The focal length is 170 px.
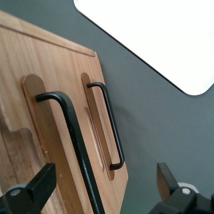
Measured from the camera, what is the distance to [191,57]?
0.367 m

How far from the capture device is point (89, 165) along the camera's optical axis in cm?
17.9

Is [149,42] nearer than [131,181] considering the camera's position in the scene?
Yes

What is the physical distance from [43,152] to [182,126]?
0.338 metres

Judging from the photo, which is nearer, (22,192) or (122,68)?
(22,192)

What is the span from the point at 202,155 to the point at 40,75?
400 mm

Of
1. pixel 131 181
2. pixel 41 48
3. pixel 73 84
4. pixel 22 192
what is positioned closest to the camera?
pixel 22 192

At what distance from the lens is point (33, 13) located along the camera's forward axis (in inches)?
17.80

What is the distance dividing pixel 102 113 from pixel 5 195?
0.268 m

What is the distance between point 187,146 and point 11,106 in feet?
1.291

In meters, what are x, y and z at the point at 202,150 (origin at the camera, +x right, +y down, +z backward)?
(0.231, 0.105, -0.401)

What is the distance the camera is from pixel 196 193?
92 mm

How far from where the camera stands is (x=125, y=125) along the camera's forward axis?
1.453 feet

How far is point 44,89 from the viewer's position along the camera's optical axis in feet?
0.620

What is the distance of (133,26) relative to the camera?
38.9cm

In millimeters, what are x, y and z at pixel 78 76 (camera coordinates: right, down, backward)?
(-47, -51, -289)

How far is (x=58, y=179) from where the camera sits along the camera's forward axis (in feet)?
0.576
